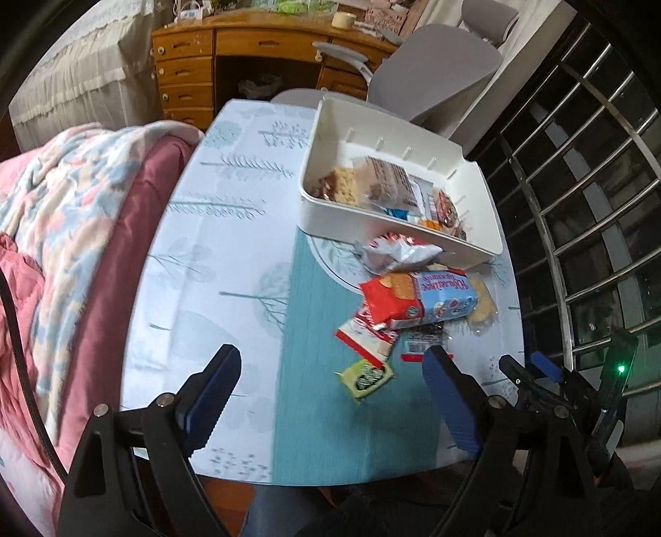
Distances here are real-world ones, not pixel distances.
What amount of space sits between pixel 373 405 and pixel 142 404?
29.5 cm

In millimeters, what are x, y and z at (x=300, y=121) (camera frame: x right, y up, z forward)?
(-59, 325, 448)

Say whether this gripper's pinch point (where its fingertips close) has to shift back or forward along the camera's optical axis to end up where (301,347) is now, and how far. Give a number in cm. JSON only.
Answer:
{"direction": "forward", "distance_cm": 17.0}

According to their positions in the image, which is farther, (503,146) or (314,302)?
(503,146)

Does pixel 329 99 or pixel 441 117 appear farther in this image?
pixel 441 117

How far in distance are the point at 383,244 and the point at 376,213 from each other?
1.47 inches

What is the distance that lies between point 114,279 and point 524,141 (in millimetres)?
1139

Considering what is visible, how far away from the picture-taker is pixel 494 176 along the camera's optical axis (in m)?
0.662

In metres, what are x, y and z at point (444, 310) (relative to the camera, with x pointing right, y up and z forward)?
(0.149, -0.039, 0.306)

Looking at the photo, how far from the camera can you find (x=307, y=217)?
1.032 ft

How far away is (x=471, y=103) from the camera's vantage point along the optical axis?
47.0 cm

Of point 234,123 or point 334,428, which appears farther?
point 234,123

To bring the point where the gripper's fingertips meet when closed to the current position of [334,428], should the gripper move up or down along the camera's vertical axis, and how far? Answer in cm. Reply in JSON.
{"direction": "down", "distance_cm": 14.5}

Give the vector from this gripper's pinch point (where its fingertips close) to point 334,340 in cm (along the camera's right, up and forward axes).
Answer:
(0.6, -4.0, 18.2)

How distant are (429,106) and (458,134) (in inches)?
4.58

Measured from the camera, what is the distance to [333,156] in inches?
16.64

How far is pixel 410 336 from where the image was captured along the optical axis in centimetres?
33.9

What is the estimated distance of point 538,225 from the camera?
482 millimetres

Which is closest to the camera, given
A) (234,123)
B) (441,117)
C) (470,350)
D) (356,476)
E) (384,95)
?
(356,476)

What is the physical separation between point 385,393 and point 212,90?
4.539 feet

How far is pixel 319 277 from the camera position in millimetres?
338

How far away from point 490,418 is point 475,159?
981mm

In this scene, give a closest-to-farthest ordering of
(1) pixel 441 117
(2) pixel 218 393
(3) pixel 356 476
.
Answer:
(2) pixel 218 393
(3) pixel 356 476
(1) pixel 441 117

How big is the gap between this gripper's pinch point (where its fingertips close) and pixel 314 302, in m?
0.195

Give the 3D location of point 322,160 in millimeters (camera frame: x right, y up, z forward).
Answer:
(-13, 209, 411)

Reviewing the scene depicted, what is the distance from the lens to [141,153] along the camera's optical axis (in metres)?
0.436

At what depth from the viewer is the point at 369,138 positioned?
43.2cm
